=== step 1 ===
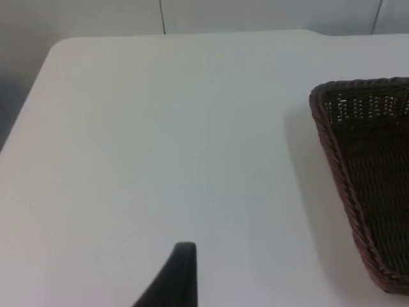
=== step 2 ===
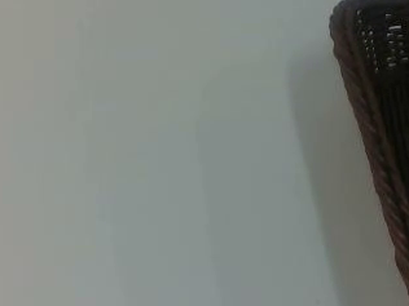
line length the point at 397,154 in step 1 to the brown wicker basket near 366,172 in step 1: 2 inches
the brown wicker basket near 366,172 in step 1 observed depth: 20 inches
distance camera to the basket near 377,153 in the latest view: 18 inches
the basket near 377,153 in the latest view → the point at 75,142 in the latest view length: 9 inches
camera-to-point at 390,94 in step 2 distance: 23 inches
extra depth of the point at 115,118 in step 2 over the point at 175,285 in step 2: 4 inches
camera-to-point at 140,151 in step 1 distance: 22 inches
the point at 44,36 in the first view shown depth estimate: 30 inches
